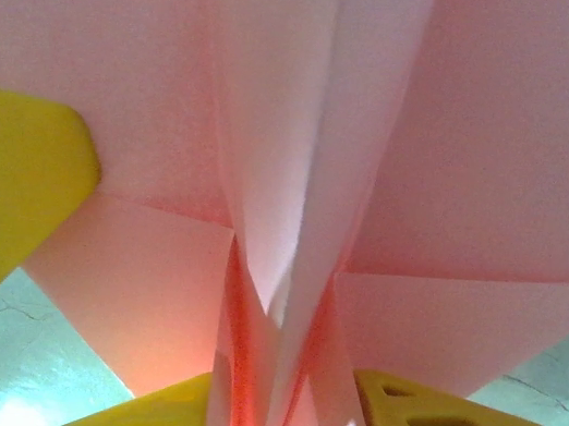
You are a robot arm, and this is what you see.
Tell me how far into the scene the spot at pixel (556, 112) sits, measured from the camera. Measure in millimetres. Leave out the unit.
84
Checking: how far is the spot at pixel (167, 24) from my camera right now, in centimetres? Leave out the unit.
10.6
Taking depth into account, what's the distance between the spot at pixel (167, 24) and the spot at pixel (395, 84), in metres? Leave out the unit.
0.057
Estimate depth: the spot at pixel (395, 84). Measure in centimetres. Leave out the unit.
9.2
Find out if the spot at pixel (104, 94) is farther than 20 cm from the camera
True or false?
False
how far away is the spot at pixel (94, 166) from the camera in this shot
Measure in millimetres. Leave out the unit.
112
